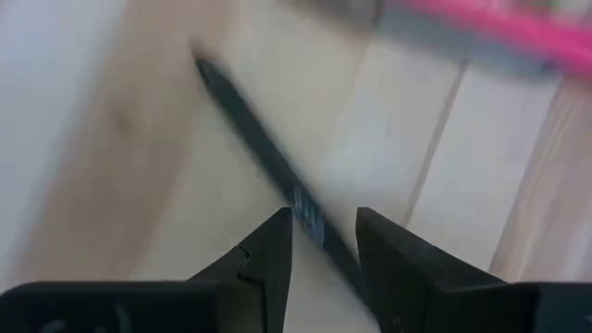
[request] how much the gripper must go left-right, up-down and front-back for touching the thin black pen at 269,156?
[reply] Left 0.021 m / up 0.019 m / forward 0.015 m
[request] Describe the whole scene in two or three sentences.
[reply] A slim, dark, pen-like object lies diagonally on a pale surface with plank-like bands. Black gripper jaws reach in from the bottom edge, on either side of the object's lower part. A blurry pink and grey item is partly visible in the top right corner.
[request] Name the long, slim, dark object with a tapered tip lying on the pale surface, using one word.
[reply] Pen
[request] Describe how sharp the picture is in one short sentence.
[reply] The picture is quite blurry, with soft edges on nearly everything beyond the gripper.
